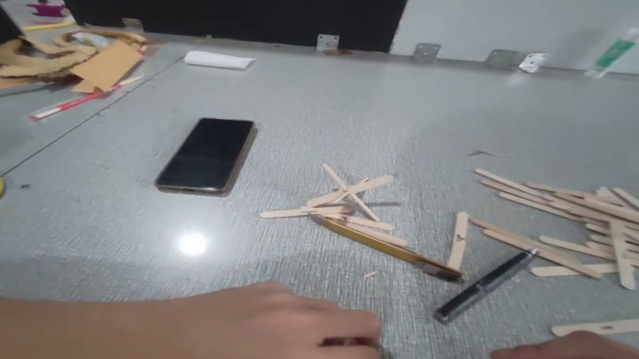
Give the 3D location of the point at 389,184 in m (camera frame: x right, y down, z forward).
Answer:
(0.076, 0.008, 0.332)

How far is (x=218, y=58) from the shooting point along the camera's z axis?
1.904 ft

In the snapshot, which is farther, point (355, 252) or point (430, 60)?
point (430, 60)

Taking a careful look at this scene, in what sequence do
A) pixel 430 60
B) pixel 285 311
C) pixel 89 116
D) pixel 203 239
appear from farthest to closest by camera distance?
pixel 430 60 > pixel 89 116 > pixel 203 239 > pixel 285 311

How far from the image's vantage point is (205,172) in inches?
12.32

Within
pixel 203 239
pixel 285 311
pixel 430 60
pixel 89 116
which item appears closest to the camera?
pixel 285 311

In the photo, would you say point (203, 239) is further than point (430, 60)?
No

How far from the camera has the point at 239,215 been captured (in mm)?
276

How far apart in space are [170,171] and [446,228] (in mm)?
299

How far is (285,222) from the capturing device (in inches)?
10.84

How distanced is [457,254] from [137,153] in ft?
1.245

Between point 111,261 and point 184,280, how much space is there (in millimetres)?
69

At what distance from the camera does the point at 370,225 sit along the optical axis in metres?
0.283

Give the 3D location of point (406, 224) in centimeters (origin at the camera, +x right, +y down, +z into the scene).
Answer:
(8.4, 5.9, 29.1)

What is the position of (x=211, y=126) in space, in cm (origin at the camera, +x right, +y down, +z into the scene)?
(-14.5, -9.3, 37.6)

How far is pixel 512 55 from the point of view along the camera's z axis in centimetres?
66.6

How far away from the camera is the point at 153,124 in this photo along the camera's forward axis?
0.388 metres

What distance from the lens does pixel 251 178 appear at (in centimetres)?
32.3

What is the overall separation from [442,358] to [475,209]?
0.605ft

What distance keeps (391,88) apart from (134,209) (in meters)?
0.482

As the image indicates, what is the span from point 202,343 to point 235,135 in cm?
30.3

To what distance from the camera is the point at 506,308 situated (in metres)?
0.233

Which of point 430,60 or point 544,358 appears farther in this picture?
point 430,60
